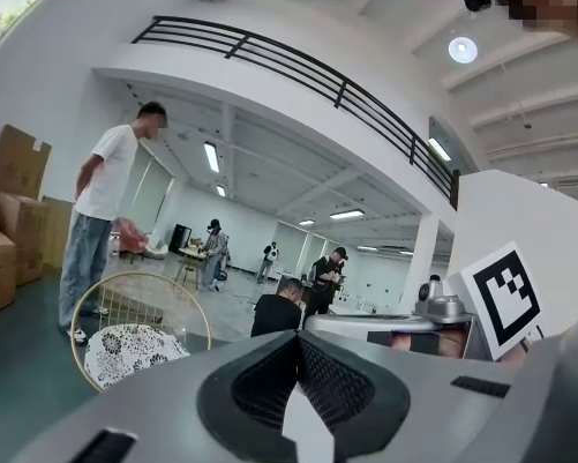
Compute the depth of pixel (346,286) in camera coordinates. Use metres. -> Roughly 5.276 m from the viewpoint.
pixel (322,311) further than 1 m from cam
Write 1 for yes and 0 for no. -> 1
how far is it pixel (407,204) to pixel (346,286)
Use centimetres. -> About 332.6 cm.
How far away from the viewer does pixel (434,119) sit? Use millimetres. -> I'd estimate 3052 mm.
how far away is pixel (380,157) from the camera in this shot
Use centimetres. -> About 198.4 cm from the camera.
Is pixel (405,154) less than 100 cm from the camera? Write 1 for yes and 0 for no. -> 0
